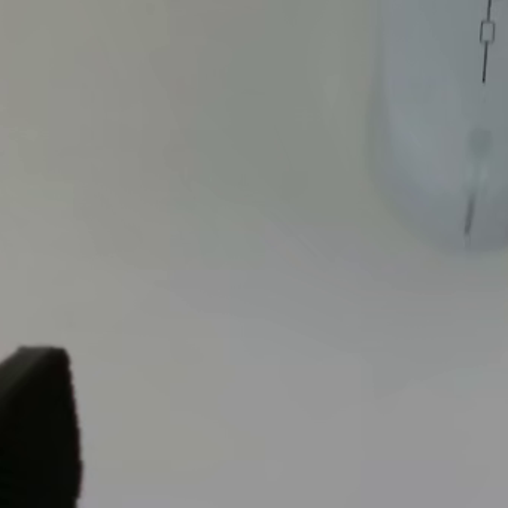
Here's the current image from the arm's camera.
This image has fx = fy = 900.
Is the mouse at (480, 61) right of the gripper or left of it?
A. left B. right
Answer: B.
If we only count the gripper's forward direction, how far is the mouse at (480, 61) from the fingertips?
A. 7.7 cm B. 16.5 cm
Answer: B.
